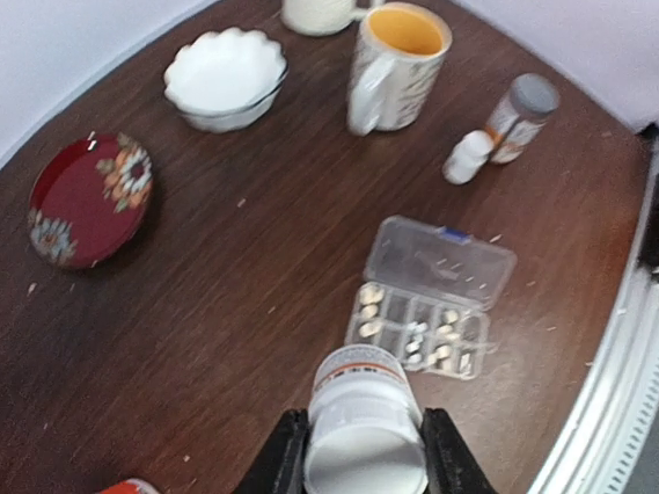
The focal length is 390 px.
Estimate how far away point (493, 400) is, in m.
0.34
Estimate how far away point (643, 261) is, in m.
0.44
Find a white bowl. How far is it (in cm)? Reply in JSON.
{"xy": [225, 79], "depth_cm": 42.7}
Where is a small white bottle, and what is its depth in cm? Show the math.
Location: (469, 154)
Edge pixels: (455, 146), (480, 167)
Size in pixels = √((480 - 455)² + (167 - 146)²) = 33 px
Actual size ≈ 3.4 cm
Distance from the camera = focal length × actual size / size in pixels = 390 × 3.4 / 33 = 40.2 cm
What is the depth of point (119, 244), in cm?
32.4
